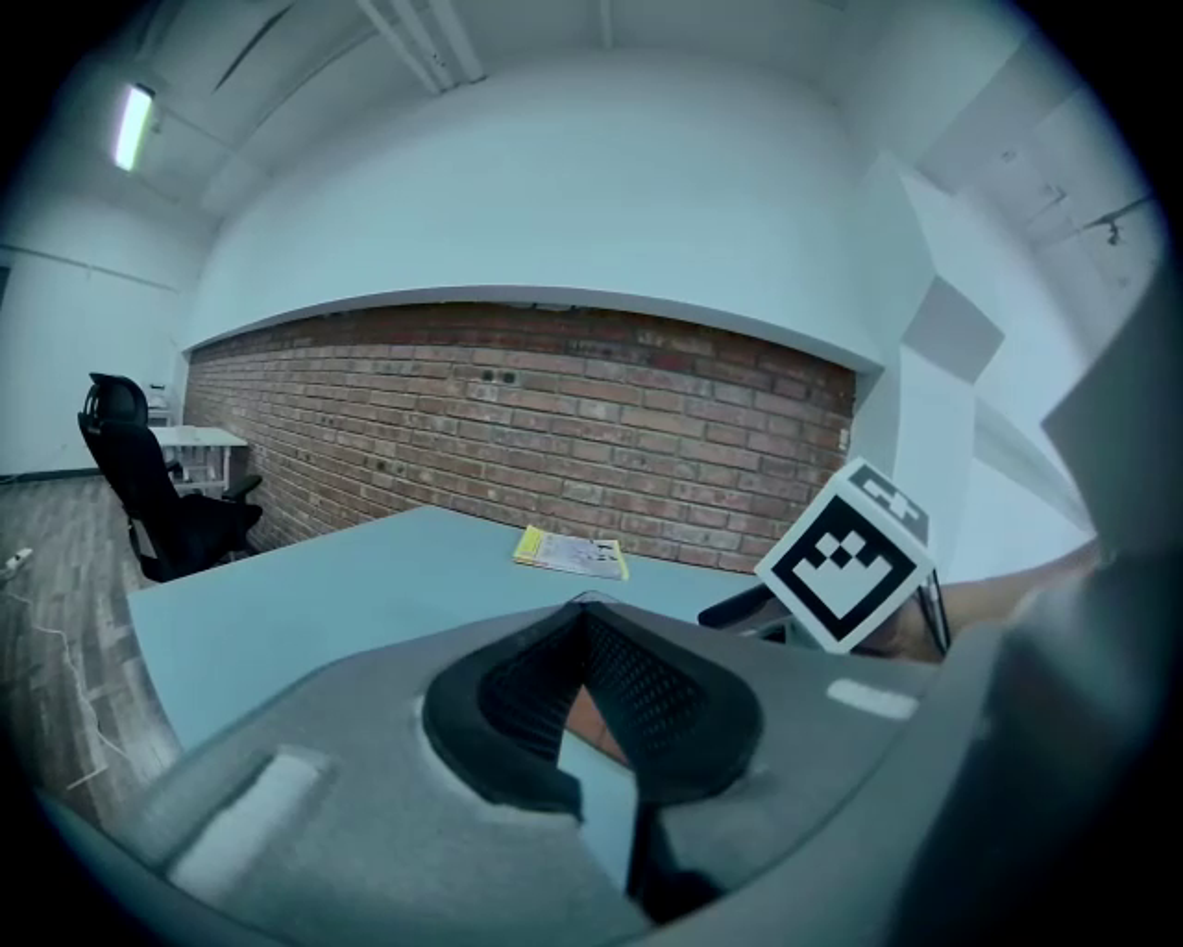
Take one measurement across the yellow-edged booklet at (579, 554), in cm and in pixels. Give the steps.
True size ≈ 26.6 cm
Opposite edges: (518, 543), (625, 563)
Size in pixels = sqrt((625 - 518)^2 + (563 - 543)^2) = 109 px
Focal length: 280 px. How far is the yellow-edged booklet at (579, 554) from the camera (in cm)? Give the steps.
Distance = focal length * true size / size in pixels = 280 * 26.6 / 109 = 68.3 cm
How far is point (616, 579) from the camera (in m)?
0.595
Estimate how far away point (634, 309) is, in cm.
68.1
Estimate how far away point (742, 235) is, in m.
0.558
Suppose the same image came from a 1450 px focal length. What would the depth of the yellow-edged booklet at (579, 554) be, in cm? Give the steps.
Distance = focal length * true size / size in pixels = 1450 * 26.6 / 109 = 353.9 cm
